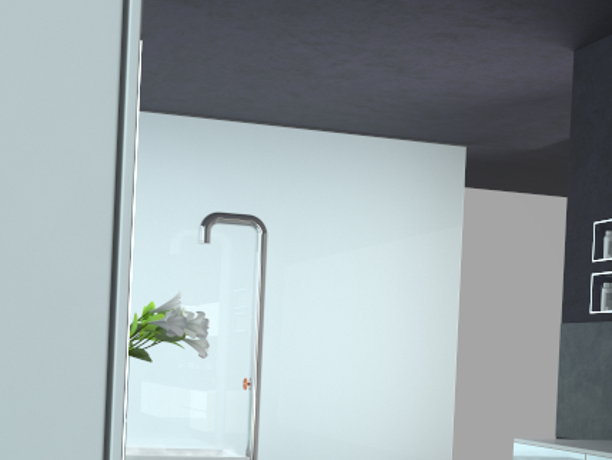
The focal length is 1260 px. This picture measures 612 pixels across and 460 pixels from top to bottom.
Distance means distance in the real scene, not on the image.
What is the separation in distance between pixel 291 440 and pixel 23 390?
10831 millimetres

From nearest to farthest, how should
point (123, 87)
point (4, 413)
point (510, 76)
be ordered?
point (4, 413)
point (123, 87)
point (510, 76)

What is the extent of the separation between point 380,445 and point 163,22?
17.3 ft

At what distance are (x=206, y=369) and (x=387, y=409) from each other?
1.88 metres

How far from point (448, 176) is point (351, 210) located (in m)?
1.10

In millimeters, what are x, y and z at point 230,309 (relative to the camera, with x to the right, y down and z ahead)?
(-723, 761, 12166)

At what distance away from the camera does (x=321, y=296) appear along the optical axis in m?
12.4

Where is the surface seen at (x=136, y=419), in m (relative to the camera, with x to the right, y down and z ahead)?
(-1.59, 1.77, 11.82)

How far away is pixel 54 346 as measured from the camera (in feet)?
5.11

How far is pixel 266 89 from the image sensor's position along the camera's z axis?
1092 centimetres

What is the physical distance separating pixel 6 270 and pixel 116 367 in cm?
18

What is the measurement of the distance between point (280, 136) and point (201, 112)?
2.77 feet

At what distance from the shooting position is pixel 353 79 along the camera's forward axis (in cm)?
1036

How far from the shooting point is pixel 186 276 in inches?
475

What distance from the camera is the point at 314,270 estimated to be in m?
12.4

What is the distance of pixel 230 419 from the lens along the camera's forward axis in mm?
12062

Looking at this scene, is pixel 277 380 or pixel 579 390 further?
pixel 277 380

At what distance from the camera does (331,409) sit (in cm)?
1236

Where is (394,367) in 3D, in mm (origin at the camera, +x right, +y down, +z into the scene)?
(884, 1374, 12574)

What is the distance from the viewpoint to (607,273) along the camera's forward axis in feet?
25.7

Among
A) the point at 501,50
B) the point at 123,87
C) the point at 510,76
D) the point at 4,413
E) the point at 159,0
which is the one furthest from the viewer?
the point at 510,76

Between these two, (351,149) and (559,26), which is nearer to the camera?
(559,26)

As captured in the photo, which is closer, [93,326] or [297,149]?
[93,326]
